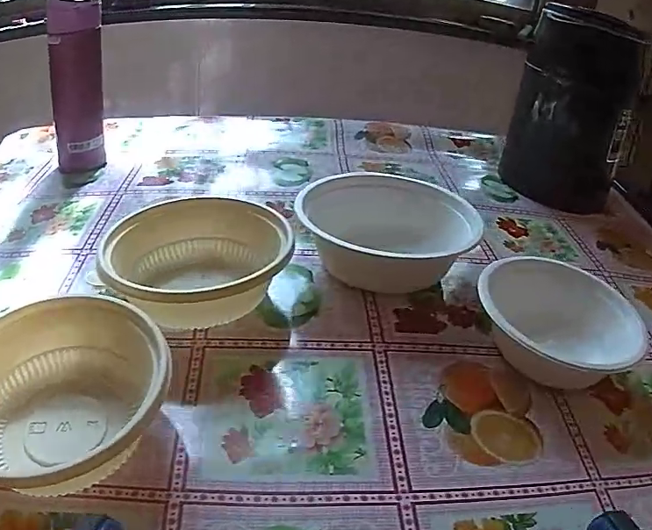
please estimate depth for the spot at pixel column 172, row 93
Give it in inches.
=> Approximately 52.9 in.
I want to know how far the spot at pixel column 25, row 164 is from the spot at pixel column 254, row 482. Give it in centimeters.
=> That's roughly 55.2 cm.
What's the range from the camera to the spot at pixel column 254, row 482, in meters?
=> 0.275 m from the camera.
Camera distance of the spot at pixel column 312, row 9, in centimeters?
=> Its depth is about 128.7 cm.
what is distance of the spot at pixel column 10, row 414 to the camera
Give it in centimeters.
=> Its depth is about 29.5 cm.
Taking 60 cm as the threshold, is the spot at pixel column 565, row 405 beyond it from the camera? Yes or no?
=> no
